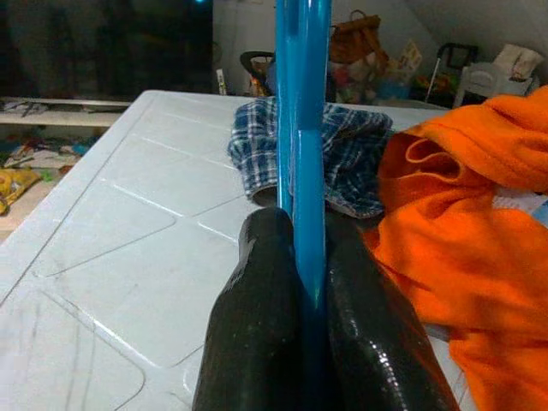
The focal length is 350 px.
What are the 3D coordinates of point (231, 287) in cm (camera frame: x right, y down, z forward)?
(-0.9, 1.6, 6.9)

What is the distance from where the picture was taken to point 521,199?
0.729ft

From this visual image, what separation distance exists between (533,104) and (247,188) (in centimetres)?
19.4

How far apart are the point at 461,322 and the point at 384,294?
0.505 feet

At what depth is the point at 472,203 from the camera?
0.218 m

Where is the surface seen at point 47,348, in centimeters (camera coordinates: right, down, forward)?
(-12.1, 7.6, 18.3)

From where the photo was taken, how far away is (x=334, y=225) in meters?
0.081

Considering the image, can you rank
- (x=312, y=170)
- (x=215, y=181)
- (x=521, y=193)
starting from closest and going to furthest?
(x=312, y=170), (x=521, y=193), (x=215, y=181)

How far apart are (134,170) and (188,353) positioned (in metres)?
0.259

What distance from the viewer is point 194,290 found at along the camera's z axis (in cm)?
23.1

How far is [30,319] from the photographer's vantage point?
19.9 cm

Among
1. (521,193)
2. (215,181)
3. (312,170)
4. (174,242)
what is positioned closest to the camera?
(312,170)

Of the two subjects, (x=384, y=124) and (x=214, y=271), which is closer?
(x=214, y=271)

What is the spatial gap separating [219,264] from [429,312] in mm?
144

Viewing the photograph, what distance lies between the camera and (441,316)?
0.192 metres

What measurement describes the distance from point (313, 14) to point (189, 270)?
0.684 feet

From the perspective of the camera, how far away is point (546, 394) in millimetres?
167

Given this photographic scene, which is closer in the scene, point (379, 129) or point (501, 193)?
point (501, 193)

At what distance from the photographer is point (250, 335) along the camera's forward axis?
5.7 centimetres

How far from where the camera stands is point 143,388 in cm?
16.9

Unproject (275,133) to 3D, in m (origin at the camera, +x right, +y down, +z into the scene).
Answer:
(0.001, -0.053, 0.250)

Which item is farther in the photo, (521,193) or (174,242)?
(174,242)

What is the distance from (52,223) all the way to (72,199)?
0.042 m
